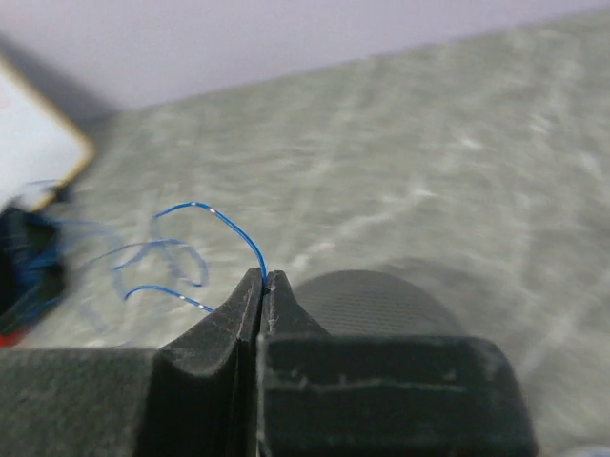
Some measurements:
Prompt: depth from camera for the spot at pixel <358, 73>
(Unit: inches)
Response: ~20.4in

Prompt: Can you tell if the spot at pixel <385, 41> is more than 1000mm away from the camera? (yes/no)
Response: no

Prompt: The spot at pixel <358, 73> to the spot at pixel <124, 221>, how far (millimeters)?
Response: ~392mm

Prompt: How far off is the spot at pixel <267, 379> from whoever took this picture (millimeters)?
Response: ~32mm

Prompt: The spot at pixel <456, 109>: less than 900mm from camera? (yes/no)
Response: yes

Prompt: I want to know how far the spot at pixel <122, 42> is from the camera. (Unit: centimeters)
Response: ~58.5cm

